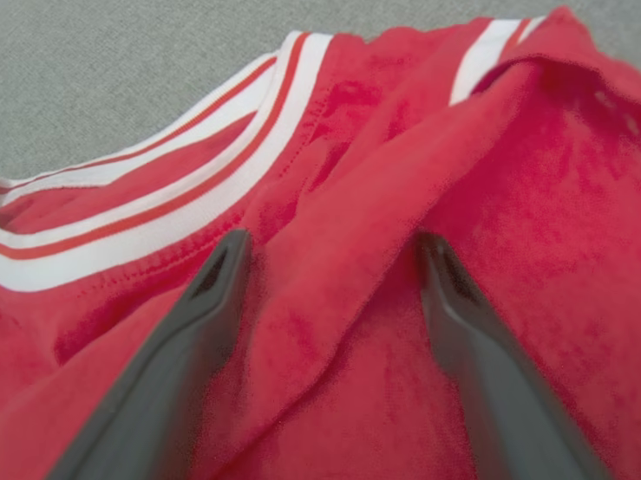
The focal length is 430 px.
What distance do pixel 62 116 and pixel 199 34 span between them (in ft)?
0.245

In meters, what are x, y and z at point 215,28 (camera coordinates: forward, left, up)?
(0.204, 0.051, 0.104)

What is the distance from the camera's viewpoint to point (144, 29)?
215 mm

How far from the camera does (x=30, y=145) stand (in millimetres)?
196

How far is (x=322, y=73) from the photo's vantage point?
16.9 cm

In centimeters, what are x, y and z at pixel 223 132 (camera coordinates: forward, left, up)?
(16.5, 3.8, 4.2)

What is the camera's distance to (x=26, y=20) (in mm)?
247

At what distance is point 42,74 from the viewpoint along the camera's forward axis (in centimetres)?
21.8

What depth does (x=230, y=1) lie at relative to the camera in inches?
8.32

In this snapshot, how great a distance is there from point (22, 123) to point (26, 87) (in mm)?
25

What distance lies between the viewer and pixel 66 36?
228mm

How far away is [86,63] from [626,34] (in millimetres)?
241

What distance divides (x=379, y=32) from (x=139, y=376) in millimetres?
167

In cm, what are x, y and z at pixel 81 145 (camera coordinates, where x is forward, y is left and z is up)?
(18.7, 10.5, 4.1)

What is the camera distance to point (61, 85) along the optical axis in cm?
21.0

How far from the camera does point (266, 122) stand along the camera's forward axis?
6.38 inches
